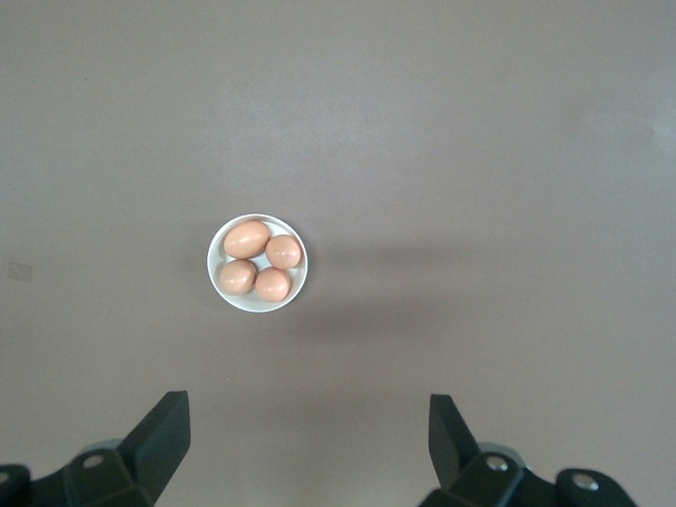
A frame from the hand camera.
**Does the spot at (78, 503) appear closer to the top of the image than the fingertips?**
No.

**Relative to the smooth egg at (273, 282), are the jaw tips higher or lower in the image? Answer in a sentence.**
The jaw tips are lower in the image.

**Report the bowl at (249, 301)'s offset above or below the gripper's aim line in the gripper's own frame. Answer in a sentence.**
The gripper's vertical error to the bowl at (249, 301), expressed in its own frame, is 3.6cm down.

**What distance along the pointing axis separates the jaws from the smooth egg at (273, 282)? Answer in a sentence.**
Projected onto the approach axis, the distance from the fingertips to the smooth egg at (273, 282) comes to 32.7cm.

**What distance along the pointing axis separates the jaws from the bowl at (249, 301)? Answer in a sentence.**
Projected onto the approach axis, the distance from the fingertips to the bowl at (249, 301) comes to 33.6cm.

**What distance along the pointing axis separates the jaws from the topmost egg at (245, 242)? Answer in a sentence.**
Projected onto the approach axis, the distance from the fingertips to the topmost egg at (245, 242) comes to 33.4cm.

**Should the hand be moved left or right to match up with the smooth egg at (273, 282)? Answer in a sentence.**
Compared with the jaws, the smooth egg at (273, 282) is off to the left.

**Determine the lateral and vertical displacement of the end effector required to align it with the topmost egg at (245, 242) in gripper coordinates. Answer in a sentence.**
To center the topmost egg at (245, 242) on the tool axis, the gripper moves 10.0cm left and 3.7cm up.

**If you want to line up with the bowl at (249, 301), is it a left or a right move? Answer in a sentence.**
From the hand's current position, the bowl at (249, 301) is to the left.

